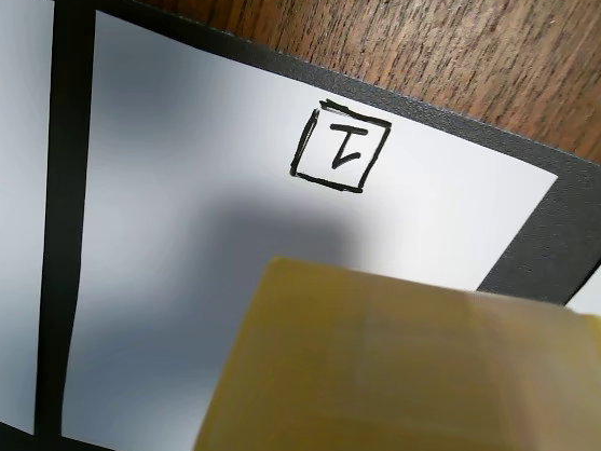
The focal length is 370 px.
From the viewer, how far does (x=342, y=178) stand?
0.131 metres

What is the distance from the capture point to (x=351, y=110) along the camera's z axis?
121 millimetres

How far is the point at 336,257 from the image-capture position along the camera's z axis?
14.7cm

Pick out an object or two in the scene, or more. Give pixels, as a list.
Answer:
- yellow box [399, 387]

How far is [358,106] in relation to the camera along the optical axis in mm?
120

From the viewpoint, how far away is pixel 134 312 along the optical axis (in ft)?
0.497
